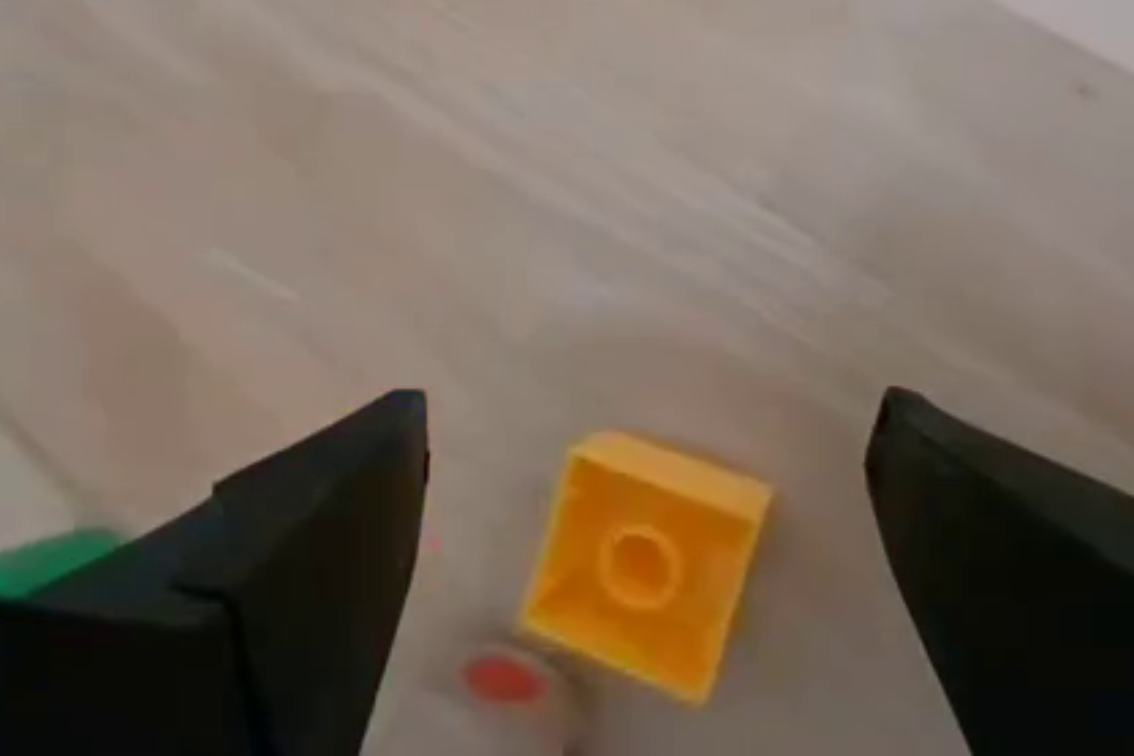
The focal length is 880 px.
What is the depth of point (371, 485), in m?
0.08
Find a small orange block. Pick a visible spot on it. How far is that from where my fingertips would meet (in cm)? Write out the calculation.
Where the fingertips would meet: at (655, 420), depth ≈ 10.9 cm
Small orange block: at (648, 561), depth ≈ 14.3 cm
Ahead = object depth - fingertip depth = 14.3 - 10.9 = 3.4 cm
Right of the fingertips ≈ 0.2 cm
Down from the fingertips ≈ 2.9 cm
Distance = √(ahead² + right² + down²) = √(3.4² + 0.2² + 2.9²) = 4.5 cm
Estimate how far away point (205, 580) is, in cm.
6.0
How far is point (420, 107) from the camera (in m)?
0.18
